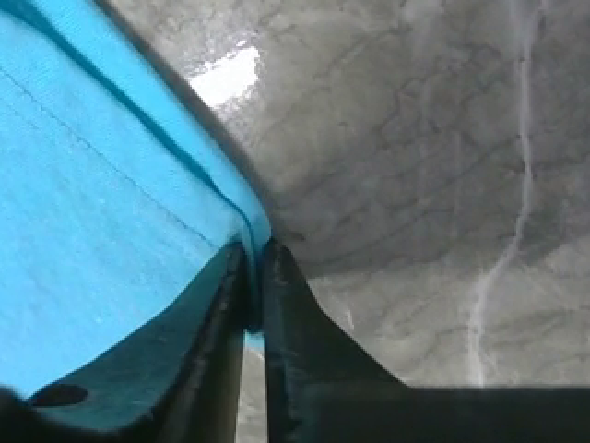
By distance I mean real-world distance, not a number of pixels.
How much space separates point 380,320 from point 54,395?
0.300 ft

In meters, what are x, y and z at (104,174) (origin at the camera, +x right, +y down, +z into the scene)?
(-0.038, -0.009, 0.143)

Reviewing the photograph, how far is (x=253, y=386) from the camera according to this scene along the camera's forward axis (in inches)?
7.01

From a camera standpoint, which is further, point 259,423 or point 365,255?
point 259,423

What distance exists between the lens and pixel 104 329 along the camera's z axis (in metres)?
0.172

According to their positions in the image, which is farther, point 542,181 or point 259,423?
point 259,423

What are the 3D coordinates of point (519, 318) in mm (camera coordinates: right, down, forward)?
(46, 20, 151)

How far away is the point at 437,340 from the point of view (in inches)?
6.24

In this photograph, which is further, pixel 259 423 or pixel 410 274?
pixel 259 423

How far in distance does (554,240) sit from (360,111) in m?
0.045

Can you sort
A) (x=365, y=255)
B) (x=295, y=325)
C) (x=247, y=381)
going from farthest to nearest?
1. (x=247, y=381)
2. (x=365, y=255)
3. (x=295, y=325)

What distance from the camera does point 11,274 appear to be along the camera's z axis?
165mm

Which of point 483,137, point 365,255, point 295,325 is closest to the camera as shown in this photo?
point 295,325

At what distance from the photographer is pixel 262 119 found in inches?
5.16

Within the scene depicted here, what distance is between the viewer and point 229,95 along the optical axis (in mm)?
129

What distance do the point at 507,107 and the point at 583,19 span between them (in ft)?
0.061

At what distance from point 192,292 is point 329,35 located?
4.8 cm

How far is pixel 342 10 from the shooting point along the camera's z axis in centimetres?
11.6

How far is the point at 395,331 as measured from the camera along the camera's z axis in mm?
159

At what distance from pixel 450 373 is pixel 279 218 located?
0.054m

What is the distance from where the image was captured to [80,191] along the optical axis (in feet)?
0.483

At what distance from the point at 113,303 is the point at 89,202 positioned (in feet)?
0.094

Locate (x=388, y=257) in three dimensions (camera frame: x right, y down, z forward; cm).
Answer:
(1.9, 0.7, 14.6)
